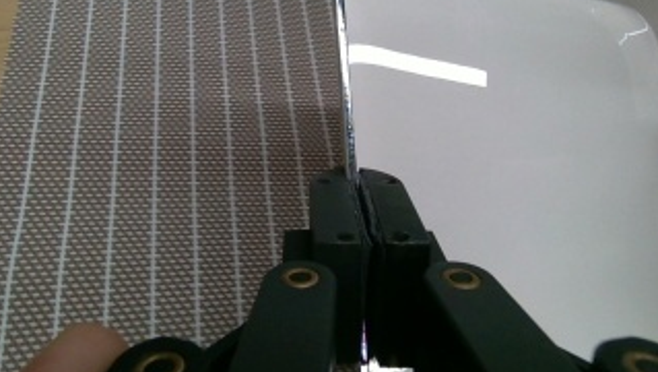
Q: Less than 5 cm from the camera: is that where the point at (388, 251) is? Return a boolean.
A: false
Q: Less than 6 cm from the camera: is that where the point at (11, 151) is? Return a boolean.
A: false
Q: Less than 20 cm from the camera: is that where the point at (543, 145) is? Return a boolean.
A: true
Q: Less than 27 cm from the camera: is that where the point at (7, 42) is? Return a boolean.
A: true
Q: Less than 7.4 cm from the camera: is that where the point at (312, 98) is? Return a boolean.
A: false
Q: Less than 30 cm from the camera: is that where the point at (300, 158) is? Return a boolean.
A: true
